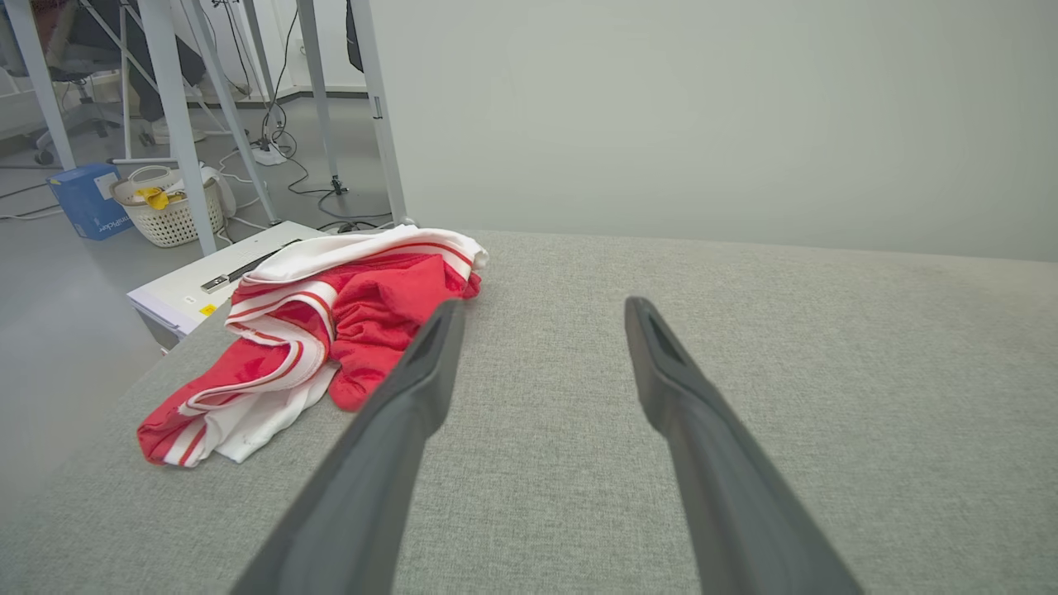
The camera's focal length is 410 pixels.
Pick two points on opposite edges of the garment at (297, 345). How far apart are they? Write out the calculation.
Actual span ~ 19.2 cm
Endpoints: (173, 464), (420, 228)
Span in the image = sqrt((420 - 173)**2 + (464 - 228)**2) = 342 px
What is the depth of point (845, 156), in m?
0.533
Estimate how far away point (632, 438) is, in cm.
22.7
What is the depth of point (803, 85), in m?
0.497
